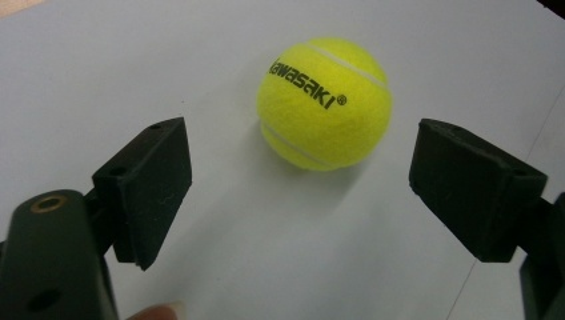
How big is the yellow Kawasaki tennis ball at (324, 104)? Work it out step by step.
True span ≈ 6.0 cm
Opposite edges: (308, 41), (340, 167)
Apparent span = √((340 - 308)² + (167 - 41)²) = 130 px
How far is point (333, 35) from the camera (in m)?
0.22
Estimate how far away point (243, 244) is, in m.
0.15
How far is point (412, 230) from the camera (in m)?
0.17
